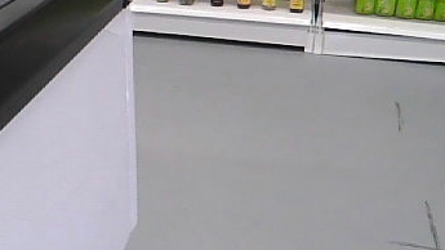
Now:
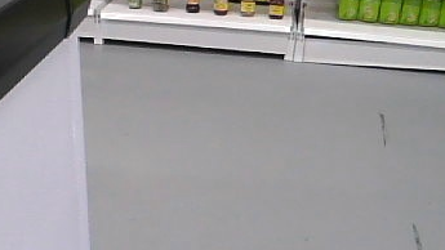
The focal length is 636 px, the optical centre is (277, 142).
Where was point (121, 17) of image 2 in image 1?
[150, 10]
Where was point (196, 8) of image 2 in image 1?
[220, 2]
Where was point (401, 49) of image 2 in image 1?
[417, 42]
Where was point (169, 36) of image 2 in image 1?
[195, 28]
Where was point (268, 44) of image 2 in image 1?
[289, 37]
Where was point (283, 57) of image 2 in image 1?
[303, 49]
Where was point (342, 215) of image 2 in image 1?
[358, 193]
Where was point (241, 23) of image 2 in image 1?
[263, 17]
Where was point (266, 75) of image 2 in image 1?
[287, 66]
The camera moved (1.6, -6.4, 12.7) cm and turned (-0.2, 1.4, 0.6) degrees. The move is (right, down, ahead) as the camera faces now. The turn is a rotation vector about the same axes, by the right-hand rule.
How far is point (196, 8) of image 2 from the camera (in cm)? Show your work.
In image 1: (220, 2)
Lens distortion: small
Without the rotation = (220, 2) rotated by (0.2, -1.4, -0.6) degrees = (203, 0)
Shift in y = 0 - 8 = -8 px, too small to triangulate
Depth ≈ 305.7 cm
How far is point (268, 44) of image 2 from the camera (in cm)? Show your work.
In image 1: (289, 37)
Lens distortion: small
Without the rotation = (289, 37) rotated by (0.2, -1.4, -0.6) degrees = (272, 35)
Shift in y = 35 - 44 = -9 px, too small to triangulate
Depth ≈ 299.5 cm
